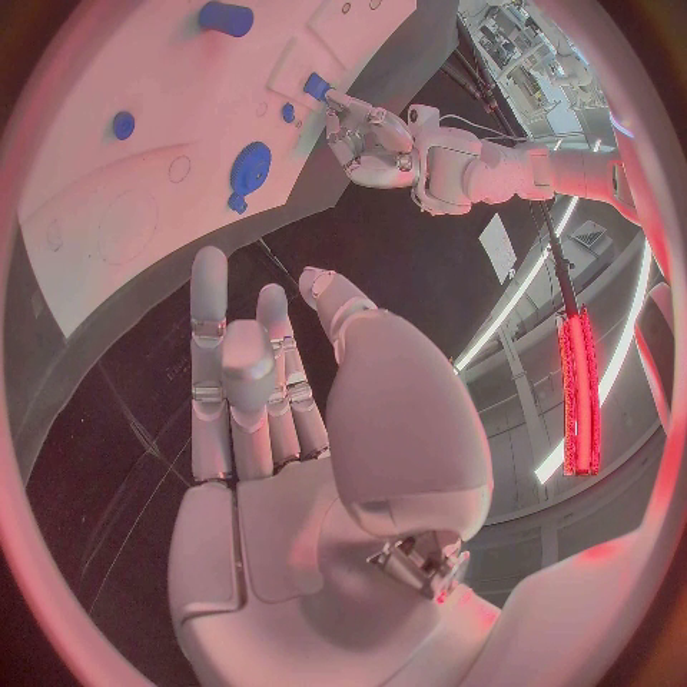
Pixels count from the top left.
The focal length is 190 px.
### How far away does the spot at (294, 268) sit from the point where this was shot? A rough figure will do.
1.02 m

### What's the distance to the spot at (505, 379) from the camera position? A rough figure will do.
2.06 m

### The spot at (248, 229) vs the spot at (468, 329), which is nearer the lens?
the spot at (248, 229)

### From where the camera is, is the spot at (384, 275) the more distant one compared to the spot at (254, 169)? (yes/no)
yes

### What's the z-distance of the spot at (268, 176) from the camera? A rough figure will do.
0.25 m

